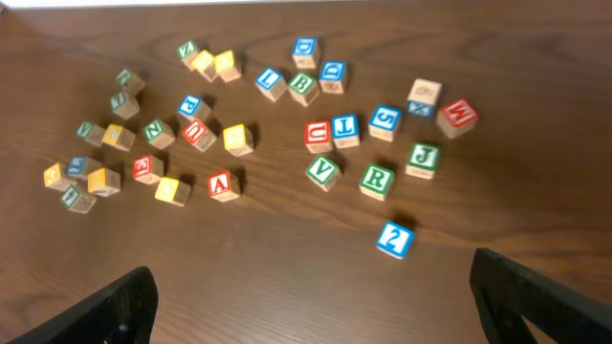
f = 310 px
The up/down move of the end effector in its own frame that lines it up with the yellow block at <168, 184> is 12.1 centimetres down.
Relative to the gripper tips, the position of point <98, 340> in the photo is lower.
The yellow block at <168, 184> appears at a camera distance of 42.1 centimetres.
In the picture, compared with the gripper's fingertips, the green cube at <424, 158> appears higher.
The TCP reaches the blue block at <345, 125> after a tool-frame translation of 5.0 centimetres to the right, 3.7 centimetres down and 29.7 centimetres forward.
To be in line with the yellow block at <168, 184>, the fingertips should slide 18.5 centimetres to the left.
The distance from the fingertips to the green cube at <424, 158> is 28.5 centimetres.
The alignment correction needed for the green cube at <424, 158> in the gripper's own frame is 13.2 centimetres to the right and 5.8 centimetres down.
